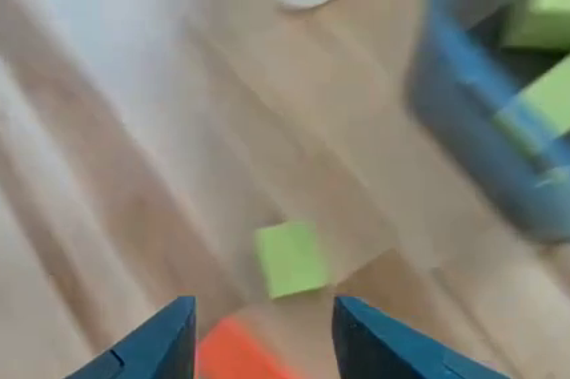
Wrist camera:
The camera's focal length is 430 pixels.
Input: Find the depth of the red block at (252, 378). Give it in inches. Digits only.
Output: 8.4
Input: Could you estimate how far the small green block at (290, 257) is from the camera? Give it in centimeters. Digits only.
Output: 21.9
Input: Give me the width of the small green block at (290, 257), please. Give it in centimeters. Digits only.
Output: 3.0
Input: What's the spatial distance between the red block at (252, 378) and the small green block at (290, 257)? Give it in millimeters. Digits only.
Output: 63
